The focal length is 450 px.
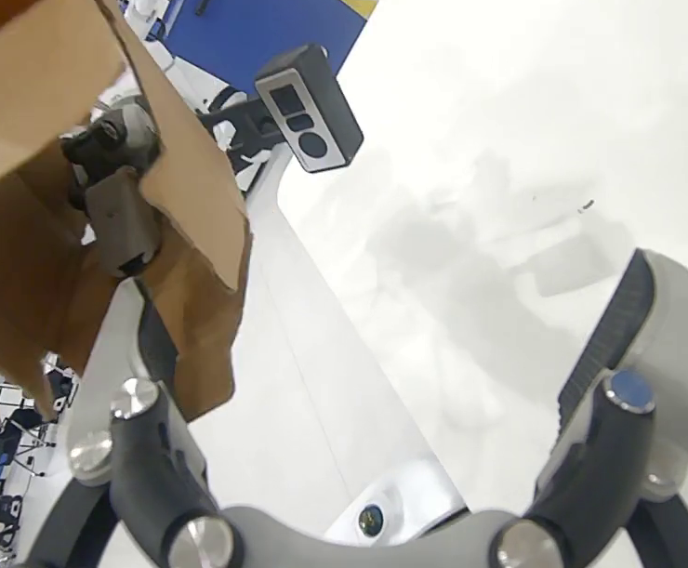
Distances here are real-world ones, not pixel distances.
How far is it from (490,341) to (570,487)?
0.27 m

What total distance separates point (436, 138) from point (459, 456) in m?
0.29

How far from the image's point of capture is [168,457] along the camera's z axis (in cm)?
7.8

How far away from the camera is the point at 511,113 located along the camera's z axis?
36.7 centimetres

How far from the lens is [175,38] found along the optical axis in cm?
129.9

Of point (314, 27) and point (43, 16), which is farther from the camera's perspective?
point (314, 27)

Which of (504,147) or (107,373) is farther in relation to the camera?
(504,147)

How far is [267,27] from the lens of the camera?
4.359 feet

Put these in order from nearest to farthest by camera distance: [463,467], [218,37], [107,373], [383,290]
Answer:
[107,373] < [463,467] < [383,290] < [218,37]

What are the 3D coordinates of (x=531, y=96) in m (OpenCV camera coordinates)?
(0.160, -0.156, 0.357)

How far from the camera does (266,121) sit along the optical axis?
268 millimetres

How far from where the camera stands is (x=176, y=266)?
16.3 cm

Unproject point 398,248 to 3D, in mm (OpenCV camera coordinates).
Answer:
(58, -34, 431)

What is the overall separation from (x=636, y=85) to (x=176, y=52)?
4.507 ft

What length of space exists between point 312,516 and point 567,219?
52.85 inches

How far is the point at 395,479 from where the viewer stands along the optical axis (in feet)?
2.36

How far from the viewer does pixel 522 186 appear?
1.112 feet

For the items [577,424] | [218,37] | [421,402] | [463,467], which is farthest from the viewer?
[218,37]

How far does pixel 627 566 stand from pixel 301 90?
11.87 inches

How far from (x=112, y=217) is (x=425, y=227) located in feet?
0.96

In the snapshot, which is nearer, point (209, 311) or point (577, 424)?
point (577, 424)

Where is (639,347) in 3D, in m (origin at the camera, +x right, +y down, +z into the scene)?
(0.054, 0.012, 0.079)

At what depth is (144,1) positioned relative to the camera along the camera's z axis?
77.65 inches
